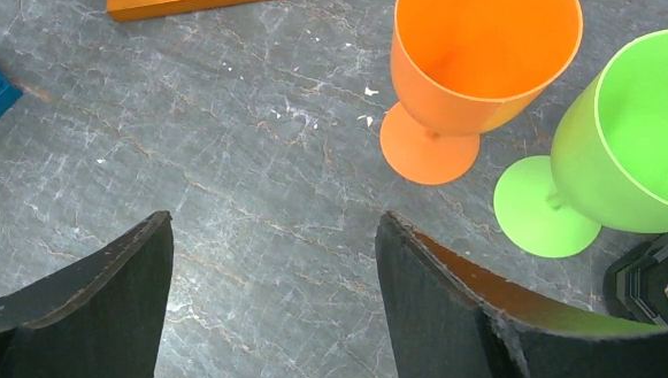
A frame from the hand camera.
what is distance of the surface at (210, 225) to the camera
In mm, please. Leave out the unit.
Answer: 376
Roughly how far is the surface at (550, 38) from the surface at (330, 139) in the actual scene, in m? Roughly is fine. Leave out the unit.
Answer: 0.18
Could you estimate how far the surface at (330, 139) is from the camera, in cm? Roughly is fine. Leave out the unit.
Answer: 39
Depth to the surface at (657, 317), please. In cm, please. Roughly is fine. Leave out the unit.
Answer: 31
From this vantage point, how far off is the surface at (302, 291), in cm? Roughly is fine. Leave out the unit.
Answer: 36
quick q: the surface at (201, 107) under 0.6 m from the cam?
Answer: Yes.
